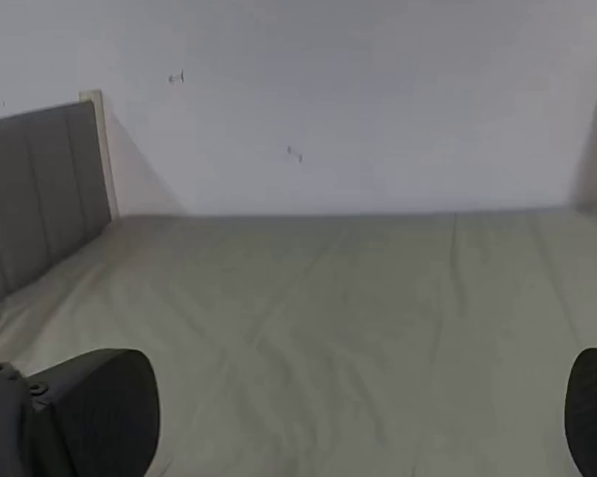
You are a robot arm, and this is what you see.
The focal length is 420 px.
Work out how far the spot at <195, 199> is from the camera's viewpoint. Measure in centimetres.
123.7
i need the depth for the spot at <238, 264>
Measure in centimetres.
91.0
Of the spot at <536, 59> and the spot at <264, 205>, which has the smaller depth?
spot at <536, 59>
From this vantage point, how far off is the spot at <512, 140>? Measure in centimetres.
102.1
